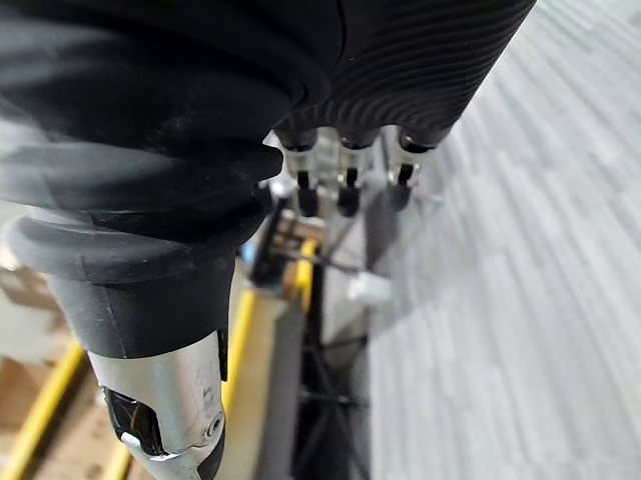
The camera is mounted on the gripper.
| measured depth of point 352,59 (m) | 0.063 |
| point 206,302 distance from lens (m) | 0.071 |
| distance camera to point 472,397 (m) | 0.826 |
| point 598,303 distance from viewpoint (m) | 0.598 |
